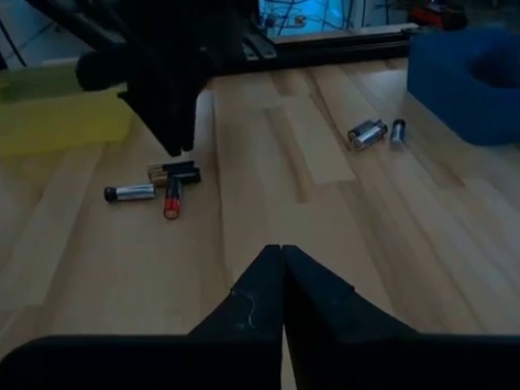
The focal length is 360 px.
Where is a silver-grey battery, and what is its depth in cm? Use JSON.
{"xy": [143, 191], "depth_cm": 34.4}
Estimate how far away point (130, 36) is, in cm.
29.5
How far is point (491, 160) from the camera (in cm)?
35.8
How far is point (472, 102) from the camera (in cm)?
36.7
